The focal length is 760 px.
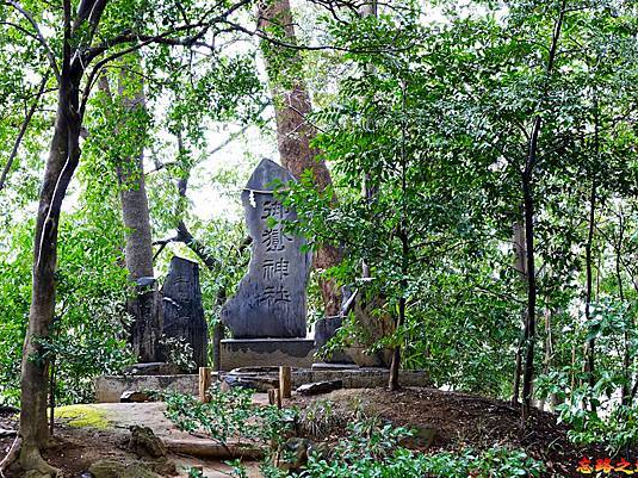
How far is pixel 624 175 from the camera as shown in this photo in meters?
6.30

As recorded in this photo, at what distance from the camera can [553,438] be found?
639 cm

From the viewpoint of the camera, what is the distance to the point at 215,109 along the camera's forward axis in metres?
6.91

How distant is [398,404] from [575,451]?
1517mm

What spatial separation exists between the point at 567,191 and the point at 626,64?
125 cm

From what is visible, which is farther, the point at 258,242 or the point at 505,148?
the point at 258,242

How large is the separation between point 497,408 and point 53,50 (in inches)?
190

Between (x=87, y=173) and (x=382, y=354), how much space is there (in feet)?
12.2

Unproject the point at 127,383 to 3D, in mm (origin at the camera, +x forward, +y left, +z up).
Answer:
(8627, 2163, -1626)

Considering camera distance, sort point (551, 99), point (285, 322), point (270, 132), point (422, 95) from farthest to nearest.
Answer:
1. point (270, 132)
2. point (285, 322)
3. point (422, 95)
4. point (551, 99)

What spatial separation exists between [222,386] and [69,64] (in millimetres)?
3654

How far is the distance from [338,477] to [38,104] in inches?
268

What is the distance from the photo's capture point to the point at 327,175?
41.2 feet

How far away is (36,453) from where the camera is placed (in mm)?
5417

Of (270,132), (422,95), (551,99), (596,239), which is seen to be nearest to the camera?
(551,99)

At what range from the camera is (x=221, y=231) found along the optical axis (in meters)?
14.4

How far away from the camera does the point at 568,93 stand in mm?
5517

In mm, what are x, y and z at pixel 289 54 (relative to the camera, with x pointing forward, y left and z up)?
(7044, 275, 1706)

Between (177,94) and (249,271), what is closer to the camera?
(177,94)

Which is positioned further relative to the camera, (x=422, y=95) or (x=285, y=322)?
(x=285, y=322)

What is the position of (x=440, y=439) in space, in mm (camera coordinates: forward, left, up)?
(6251, -999, -1646)

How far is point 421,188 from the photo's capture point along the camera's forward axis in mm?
6702

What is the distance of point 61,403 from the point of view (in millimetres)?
9376
